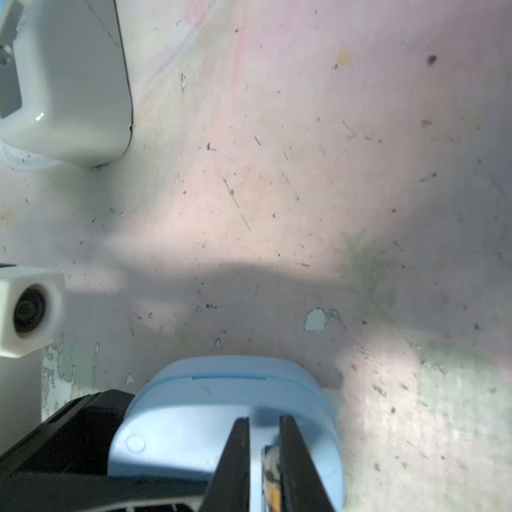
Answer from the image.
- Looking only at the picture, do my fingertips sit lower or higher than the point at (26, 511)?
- Higher
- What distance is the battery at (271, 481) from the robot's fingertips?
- Around 0.5 inches
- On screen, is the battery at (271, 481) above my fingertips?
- No
